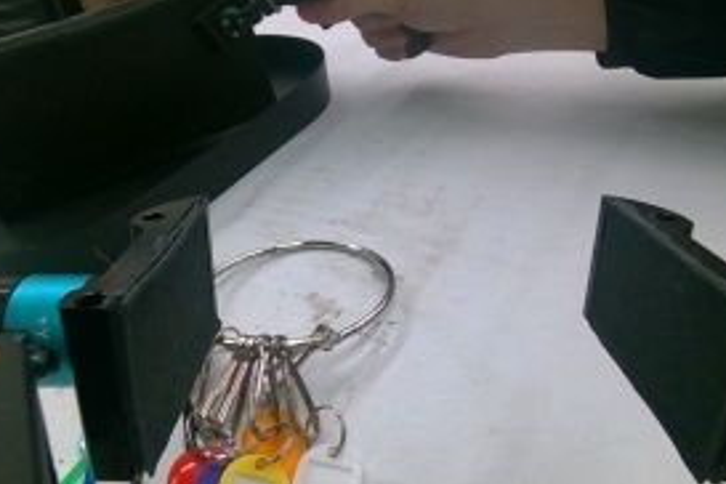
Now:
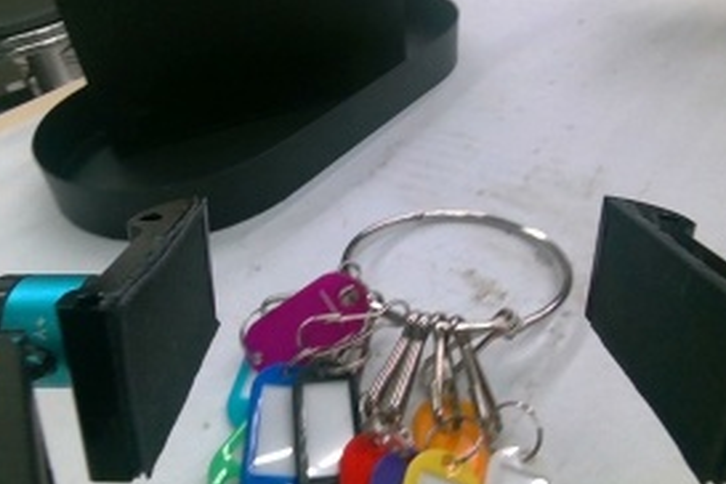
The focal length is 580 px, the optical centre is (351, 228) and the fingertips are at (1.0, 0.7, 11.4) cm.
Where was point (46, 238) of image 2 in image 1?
out of view
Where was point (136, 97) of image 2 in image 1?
[15, 164]
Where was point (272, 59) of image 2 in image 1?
[143, 114]
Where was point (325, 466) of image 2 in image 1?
[158, 482]
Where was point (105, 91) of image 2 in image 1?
out of view
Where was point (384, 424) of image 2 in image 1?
[212, 438]
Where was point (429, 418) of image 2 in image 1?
[250, 429]
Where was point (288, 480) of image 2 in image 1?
out of view
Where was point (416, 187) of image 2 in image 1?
[276, 222]
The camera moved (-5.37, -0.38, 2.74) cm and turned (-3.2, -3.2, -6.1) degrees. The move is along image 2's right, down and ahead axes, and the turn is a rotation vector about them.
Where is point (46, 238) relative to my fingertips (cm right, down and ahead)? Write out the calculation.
Same point in image 1: out of view, so can't triangulate
Depth by eye ~ 28.1 cm
Right of the camera = (x - centre x) * depth / focal length = (46 - 351) * 28.1 / 580 = -14.8 cm
Down from the camera = (y - centre y) * depth / focal length = (238 - 228) * 28.1 / 580 = 0.5 cm
Offset = (right, down, depth) - fingertips = (-14.8, 0.5, 28.1) - (1.0, 0.7, 11.4) = (-15.8, -0.2, 16.7) cm
Between the fingers? no
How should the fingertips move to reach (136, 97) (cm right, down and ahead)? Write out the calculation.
Same point in image 1: (15, 164)
Lens distortion: small
With the camera's turn undone = (15, 164) rotated by (3.2, 3.2, 6.1) degrees = (64, 100)
Disparity in x = 64 - 136 = -72 px
Pixels from centre = 64 - 351 = -287 px
Depth = (focal length * move right - pixels from centre * move ahead) / disparity = (580 * (-5.37) - (-287) * 2.74) / (-72) = (-3114.6 - (-786.38)) / (-72) = -2328.22 / (-72) = 32.3 cm
Right of the camera = (x - centre x) * depth / focal length = (136 - 351) * 32.3 / 580 = -12.0 cm
Down from the camera = (y - centre y) * depth / focal length = (97 - 228) * 32.3 / 580 = -7.3 cm
Offset = (right, down, depth) - fingertips = (-12.0, -7.3, 32.3) - (1.0, 0.7, 11.4) = (-13.0, -8.0, 20.9) cm
Between the fingers? no
